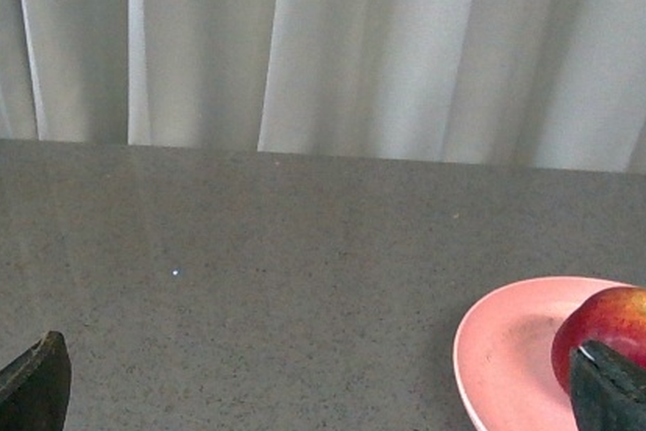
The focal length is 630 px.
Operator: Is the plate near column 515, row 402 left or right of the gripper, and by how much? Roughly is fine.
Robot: 16cm to the right
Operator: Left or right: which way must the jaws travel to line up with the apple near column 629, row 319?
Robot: Right
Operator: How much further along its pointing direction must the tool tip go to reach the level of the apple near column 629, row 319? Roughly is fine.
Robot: Approximately 21cm
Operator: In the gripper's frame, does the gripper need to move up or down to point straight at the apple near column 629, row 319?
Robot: Down
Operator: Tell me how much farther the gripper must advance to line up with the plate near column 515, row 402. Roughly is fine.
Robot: Approximately 21cm
